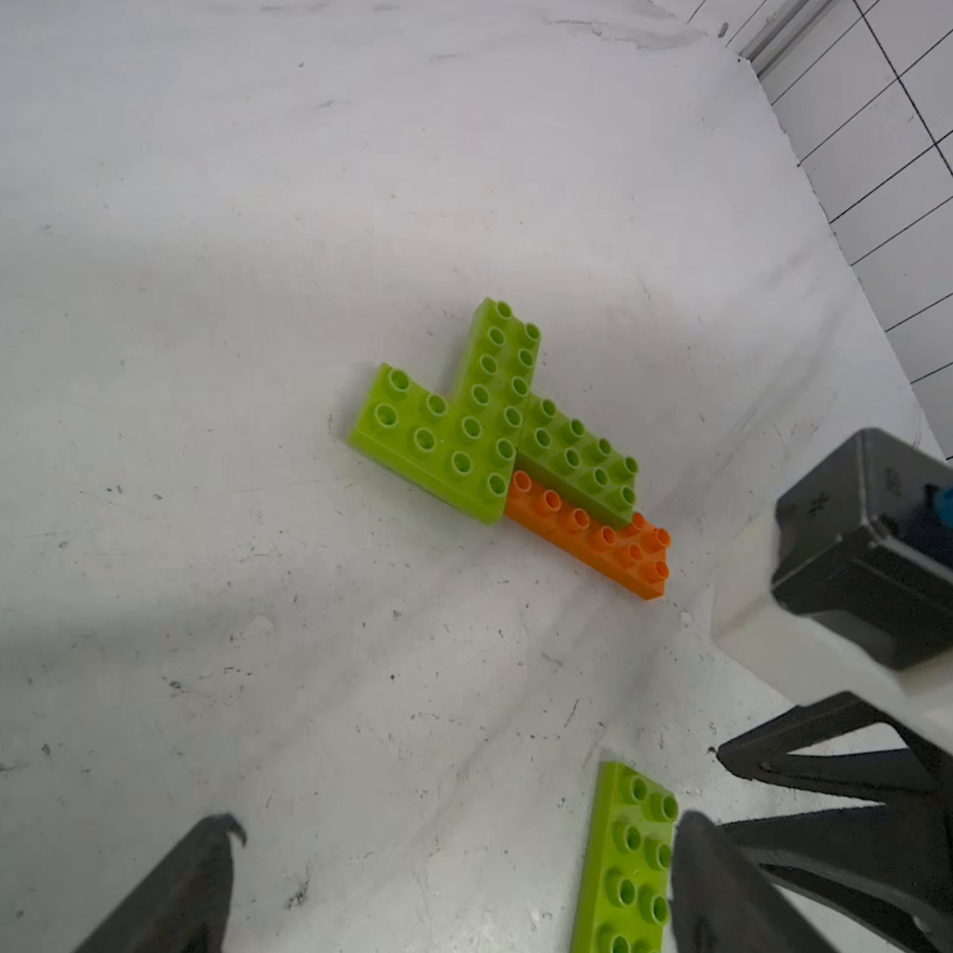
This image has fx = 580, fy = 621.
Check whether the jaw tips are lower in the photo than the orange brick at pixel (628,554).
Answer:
yep
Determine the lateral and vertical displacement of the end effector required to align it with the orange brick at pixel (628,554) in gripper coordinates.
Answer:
right by 9.0 centimetres and down by 4.4 centimetres
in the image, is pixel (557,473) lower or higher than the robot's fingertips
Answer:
higher
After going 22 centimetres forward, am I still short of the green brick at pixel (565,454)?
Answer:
nope
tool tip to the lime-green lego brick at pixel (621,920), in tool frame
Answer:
right by 6.8 centimetres, down by 11.9 centimetres and forward by 5.4 centimetres
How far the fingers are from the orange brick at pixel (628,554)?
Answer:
approx. 18.4 centimetres
